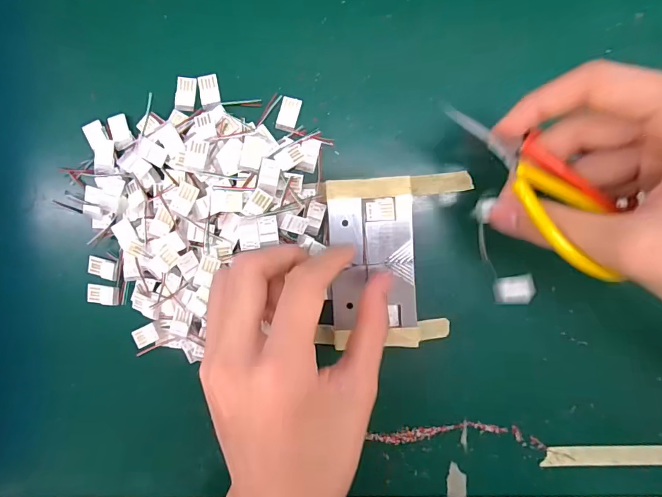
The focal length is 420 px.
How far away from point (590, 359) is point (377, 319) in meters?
0.15

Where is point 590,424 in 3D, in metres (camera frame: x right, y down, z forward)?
(0.158, 0.107, 0.277)

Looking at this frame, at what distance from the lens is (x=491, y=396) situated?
0.27m

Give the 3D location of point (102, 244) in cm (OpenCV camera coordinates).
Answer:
(-14.3, -0.3, 24.9)

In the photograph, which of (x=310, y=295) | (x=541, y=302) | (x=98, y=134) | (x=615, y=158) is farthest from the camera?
(x=541, y=302)

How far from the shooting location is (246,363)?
0.580 ft

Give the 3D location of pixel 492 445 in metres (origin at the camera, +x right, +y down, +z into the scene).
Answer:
(0.099, 0.123, 0.278)

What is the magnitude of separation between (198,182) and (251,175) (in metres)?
0.03

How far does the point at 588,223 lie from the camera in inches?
7.58

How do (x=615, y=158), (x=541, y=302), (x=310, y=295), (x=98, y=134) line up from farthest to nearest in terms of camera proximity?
(x=541, y=302), (x=98, y=134), (x=615, y=158), (x=310, y=295)

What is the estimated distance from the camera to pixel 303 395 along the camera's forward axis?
0.558 ft

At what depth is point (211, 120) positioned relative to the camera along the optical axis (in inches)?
9.50

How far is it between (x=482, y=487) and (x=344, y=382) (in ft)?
0.48

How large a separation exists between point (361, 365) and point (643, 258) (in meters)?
0.12

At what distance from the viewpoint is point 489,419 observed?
0.28 m

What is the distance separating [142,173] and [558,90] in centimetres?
21.9

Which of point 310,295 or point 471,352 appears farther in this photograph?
point 471,352

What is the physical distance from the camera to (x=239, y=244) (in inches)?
9.54

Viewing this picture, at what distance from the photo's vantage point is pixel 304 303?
7.36 inches

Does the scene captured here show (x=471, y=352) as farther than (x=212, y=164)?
Yes

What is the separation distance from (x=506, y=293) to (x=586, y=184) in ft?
0.24

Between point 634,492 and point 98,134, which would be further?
point 634,492

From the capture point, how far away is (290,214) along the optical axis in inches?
9.61
